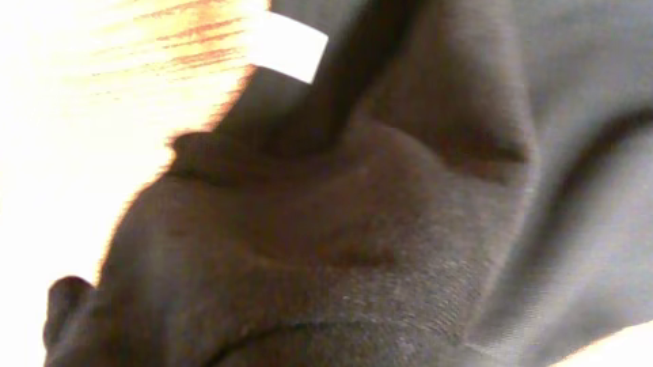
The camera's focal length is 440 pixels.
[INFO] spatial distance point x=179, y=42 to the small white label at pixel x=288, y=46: 56 millimeters
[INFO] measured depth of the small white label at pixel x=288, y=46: 235 millimeters
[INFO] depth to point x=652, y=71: 257 millimeters
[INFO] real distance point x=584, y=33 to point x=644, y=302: 222 millimeters
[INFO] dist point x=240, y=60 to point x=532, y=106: 173 millimeters
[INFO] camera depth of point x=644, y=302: 326 millimeters
